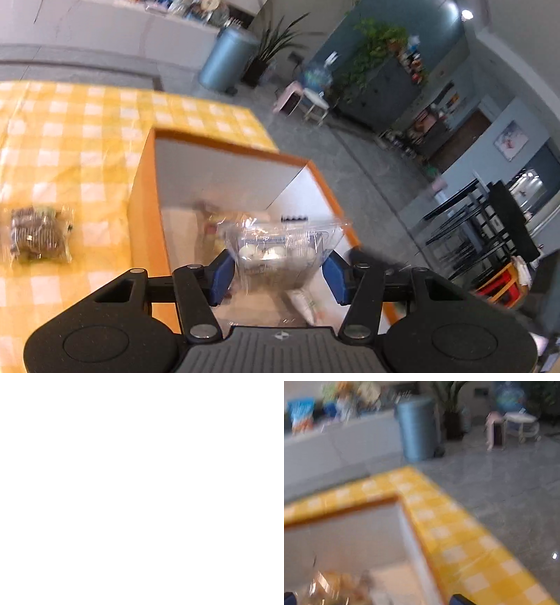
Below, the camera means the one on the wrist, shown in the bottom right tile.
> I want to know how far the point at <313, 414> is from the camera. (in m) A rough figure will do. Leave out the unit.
1.74
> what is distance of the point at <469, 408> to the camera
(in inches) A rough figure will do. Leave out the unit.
89
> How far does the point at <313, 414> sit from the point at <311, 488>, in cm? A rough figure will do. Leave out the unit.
61
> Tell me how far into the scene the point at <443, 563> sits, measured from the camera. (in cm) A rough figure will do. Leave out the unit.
35
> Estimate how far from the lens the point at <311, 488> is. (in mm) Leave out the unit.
1562
